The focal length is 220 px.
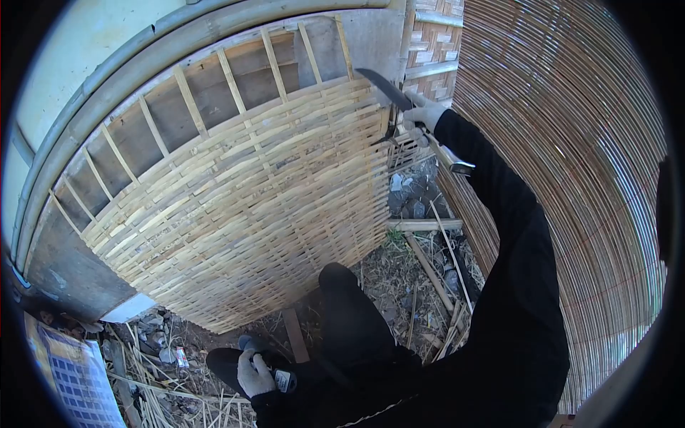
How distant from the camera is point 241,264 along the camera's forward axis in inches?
25.75

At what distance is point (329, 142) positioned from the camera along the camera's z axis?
58.9 cm

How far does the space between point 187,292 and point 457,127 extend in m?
0.886

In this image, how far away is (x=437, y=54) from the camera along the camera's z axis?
2.399ft

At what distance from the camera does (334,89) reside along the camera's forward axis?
514 millimetres

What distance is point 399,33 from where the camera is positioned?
0.509 meters

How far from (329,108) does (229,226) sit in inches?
16.46

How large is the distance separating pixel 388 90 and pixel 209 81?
41.2 cm

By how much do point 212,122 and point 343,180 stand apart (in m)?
0.430

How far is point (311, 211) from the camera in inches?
27.29

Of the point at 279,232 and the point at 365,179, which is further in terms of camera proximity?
the point at 365,179

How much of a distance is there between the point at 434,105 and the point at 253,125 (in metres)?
0.390

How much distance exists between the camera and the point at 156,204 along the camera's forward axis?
397 mm

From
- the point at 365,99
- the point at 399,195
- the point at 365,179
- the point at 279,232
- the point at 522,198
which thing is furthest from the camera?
the point at 399,195

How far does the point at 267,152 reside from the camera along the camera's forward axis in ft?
1.667

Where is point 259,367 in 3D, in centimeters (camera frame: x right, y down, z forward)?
(-18.9, 37.3, 39.8)

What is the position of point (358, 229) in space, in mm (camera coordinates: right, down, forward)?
(79, 74, 891)

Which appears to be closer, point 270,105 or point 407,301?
point 270,105

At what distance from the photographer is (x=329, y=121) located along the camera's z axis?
55.3cm

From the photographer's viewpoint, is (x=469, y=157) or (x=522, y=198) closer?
(x=522, y=198)

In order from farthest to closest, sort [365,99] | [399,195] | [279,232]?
[399,195] → [279,232] → [365,99]

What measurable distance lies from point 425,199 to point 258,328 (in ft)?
3.580

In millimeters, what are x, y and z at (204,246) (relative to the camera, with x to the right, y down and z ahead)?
(-385, 101, 535)
